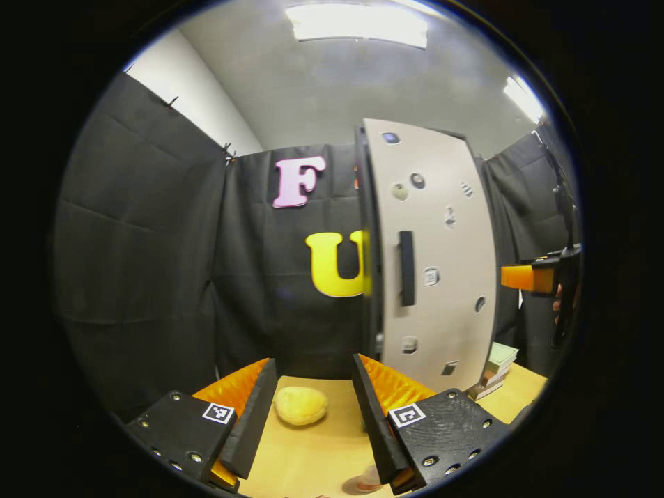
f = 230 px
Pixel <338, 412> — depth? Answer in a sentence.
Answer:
Pixel <338, 412> lies at roughly 54.9 centimetres from the camera.
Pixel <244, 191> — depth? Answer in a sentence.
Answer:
Pixel <244, 191> lies at roughly 113.5 centimetres from the camera.
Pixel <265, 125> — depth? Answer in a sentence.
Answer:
Pixel <265, 125> lies at roughly 245.9 centimetres from the camera.
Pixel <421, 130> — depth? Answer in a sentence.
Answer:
Pixel <421, 130> lies at roughly 50.4 centimetres from the camera.
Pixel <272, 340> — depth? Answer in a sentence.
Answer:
Pixel <272, 340> lies at roughly 89.9 centimetres from the camera.
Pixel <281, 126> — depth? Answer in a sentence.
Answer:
Pixel <281, 126> lies at roughly 248.5 centimetres from the camera.
